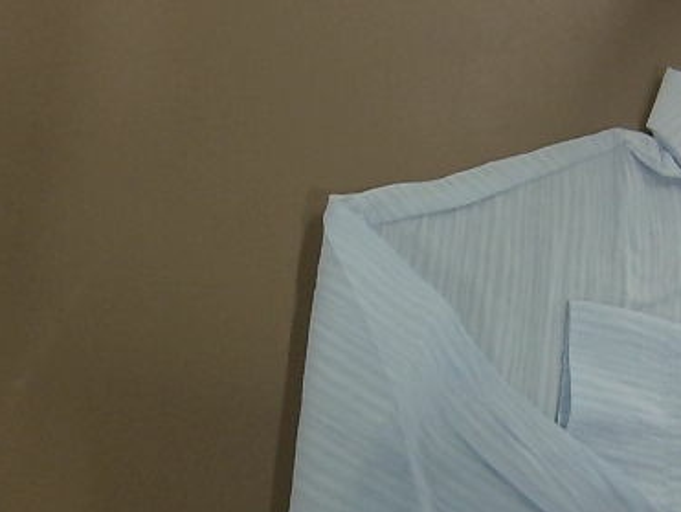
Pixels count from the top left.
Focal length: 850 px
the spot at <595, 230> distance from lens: 387 millimeters
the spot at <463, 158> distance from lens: 387 millimeters
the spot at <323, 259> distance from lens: 351 millimeters
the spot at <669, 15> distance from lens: 443 millimeters
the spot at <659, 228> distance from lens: 396 millimeters
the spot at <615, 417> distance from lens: 355 millimeters
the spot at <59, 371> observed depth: 316 millimeters
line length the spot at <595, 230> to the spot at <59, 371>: 237 millimeters
